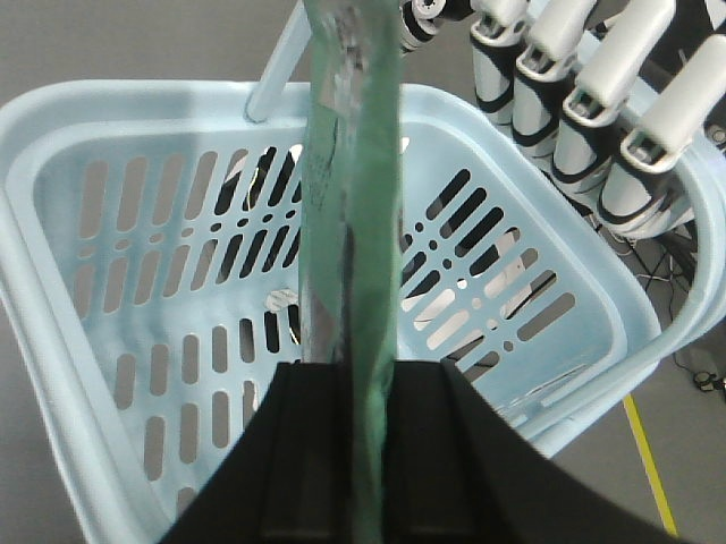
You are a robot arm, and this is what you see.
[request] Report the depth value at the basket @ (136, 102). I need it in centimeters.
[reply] 23.6
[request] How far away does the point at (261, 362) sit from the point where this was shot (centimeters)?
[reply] 39.4
